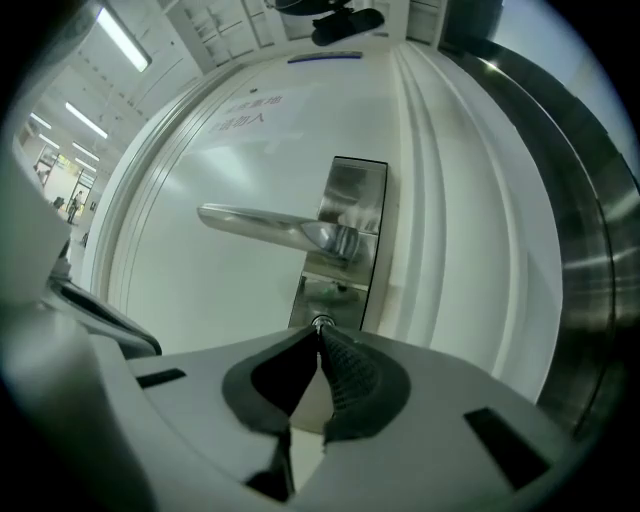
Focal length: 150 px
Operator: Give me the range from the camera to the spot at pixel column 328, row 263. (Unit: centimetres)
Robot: The camera is 13.7cm from the spot at pixel column 328, row 263.
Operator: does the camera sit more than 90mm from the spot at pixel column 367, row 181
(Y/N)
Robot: Y.
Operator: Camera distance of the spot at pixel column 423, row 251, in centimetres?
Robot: 10.9cm from the camera.
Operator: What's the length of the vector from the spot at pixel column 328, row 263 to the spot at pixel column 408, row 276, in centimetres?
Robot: It's about 6.9cm.
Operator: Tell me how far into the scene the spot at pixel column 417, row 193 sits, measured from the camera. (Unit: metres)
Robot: I'd say 0.122m.
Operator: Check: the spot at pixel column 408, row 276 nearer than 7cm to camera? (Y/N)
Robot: N.
